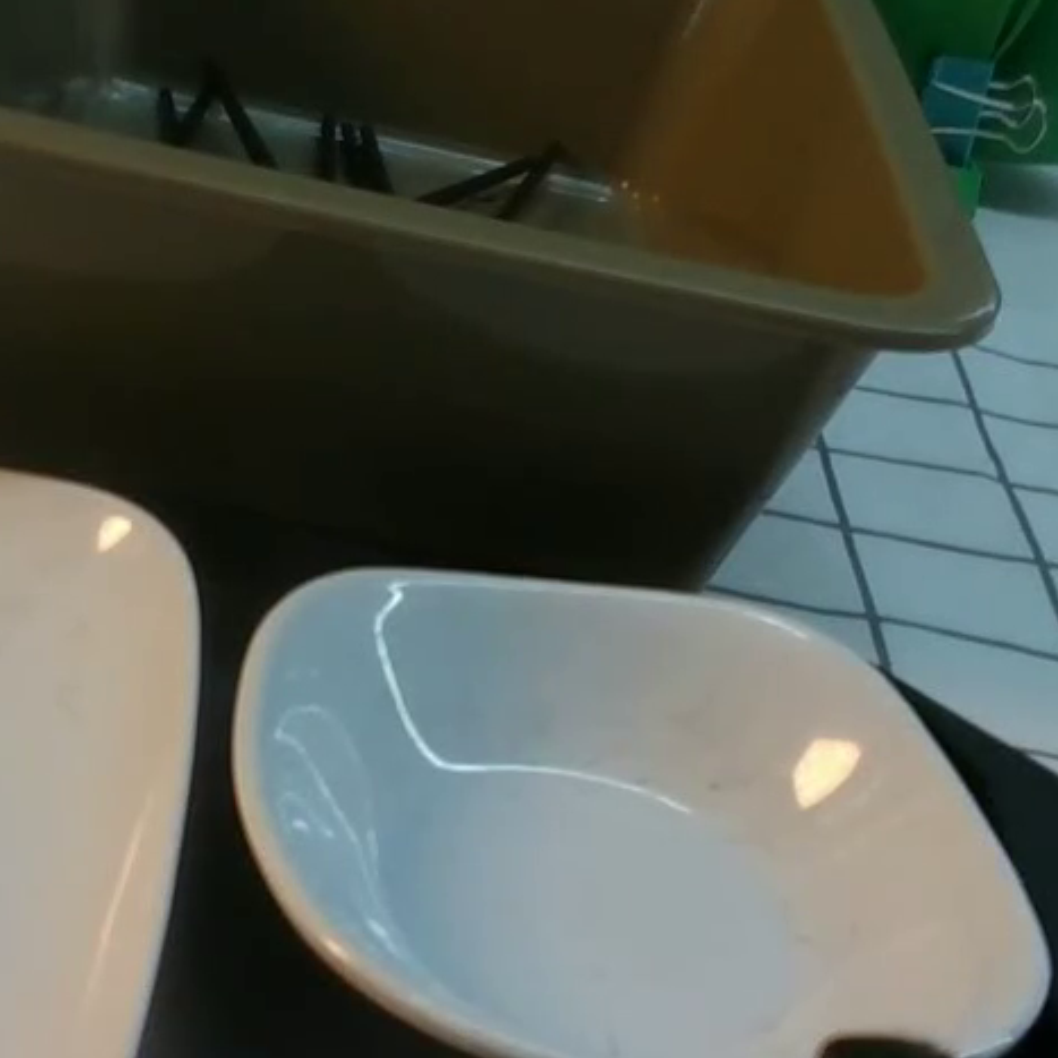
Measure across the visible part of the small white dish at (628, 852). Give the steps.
Actual span ≈ 13.1 cm
Edges: (238, 804), (1014, 874)
Span in pixels = √((1014 - 238)² + (874 - 804)²) = 779 px
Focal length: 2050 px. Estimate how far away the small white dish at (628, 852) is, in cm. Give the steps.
Depth = focal length · actual span / span in pixels = 2050 · 13.1 / 779 = 34.5 cm
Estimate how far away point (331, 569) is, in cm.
42.2
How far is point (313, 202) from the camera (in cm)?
36.8
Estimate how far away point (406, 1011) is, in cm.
30.2
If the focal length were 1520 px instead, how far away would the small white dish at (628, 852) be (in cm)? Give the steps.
Depth = focal length · actual span / span in pixels = 1520 · 13.1 / 779 = 25.6 cm
